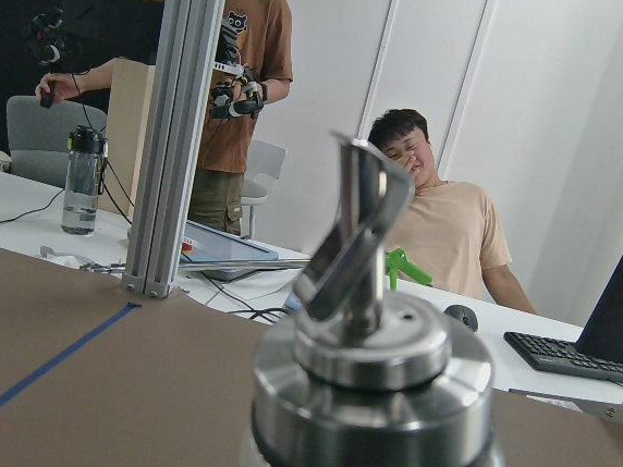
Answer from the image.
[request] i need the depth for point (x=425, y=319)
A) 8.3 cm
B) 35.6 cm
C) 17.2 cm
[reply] C
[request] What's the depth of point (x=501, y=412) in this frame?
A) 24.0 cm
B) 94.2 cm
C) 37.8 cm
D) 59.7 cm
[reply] D
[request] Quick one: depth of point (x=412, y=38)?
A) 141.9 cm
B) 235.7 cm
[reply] B
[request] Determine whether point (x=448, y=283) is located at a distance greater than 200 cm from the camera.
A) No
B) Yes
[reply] A
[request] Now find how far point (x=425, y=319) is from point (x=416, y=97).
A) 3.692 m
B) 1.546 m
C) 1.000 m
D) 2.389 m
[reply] D
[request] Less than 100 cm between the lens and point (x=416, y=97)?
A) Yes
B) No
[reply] B
